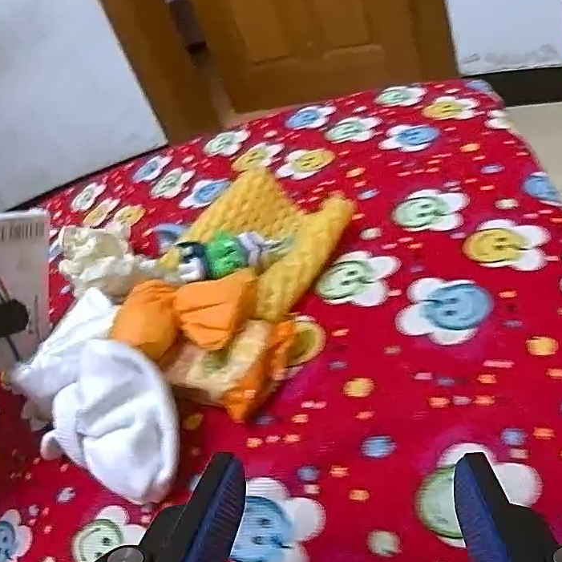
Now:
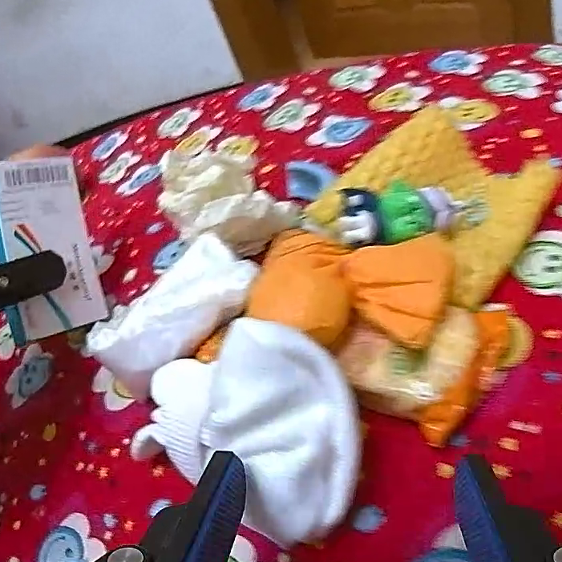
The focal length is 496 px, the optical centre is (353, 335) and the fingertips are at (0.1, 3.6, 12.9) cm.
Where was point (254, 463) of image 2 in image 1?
[105, 440]
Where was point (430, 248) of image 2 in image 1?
[237, 279]
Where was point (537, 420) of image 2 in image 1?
[322, 398]
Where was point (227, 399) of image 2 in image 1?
[83, 396]
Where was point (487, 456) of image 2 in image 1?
[283, 429]
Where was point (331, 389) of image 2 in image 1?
[152, 384]
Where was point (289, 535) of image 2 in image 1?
[136, 492]
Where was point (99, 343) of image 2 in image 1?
[15, 377]
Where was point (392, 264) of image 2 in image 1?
[202, 294]
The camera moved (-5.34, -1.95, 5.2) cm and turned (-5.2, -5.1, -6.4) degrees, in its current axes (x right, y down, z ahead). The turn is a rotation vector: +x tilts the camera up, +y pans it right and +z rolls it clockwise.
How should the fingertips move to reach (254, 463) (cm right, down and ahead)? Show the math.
In image 1: (105, 440)
Lens distortion: too large to triangulate
Depth ≈ 12.1 cm
Right of the camera = (x - centre x) · depth / focal length = (254 - 353) · 12.1 / 496 = -2.4 cm
Down from the camera = (y - centre y) · depth / focal length = (463 - 335) · 12.1 / 496 = 3.1 cm
Offset = (right, down, depth) - fingertips = (-2.4, 3.1, 12.1) - (0.1, 3.6, 12.9) = (-2.5, -0.5, -0.8) cm
Between the fingers? maybe
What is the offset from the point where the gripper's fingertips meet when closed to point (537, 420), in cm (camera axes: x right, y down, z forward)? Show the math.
In image 1: (322, 398)
Lens distortion: large, but it mostly cancels out here
With the camera's turn undone = (322, 398) rotated by (5.2, 5.1, 6.4) degrees = (362, 351)
Parallax in x = 362 - 537 = -175 px
Pixels from centre = 362 - 353 = 9 px
Depth = (focal length · move right - pixels from centre · move ahead) / parallax = (496 · (-5.34) - 9 · 5.2) / (-175) = (-2648.64 - 46.8) / (-175) = -2695.44 / (-175) = 15.4 cm
Right of the camera ≈ 6.1 cm
Down from the camera ≈ 2.8 cm
Offset = (right, down, depth) - fingertips = (6.1, 2.8, 15.4) - (0.1, 3.6, 12.9) = (6.0, -0.8, 2.5) cm
Between the fingers? no
